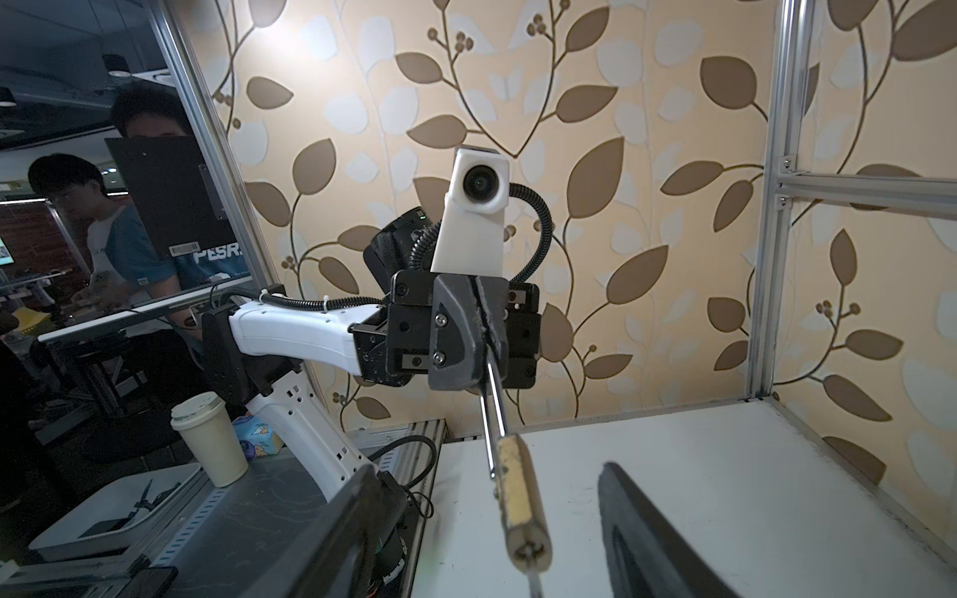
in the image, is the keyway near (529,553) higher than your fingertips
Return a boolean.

false

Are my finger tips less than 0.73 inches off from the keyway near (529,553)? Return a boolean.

false

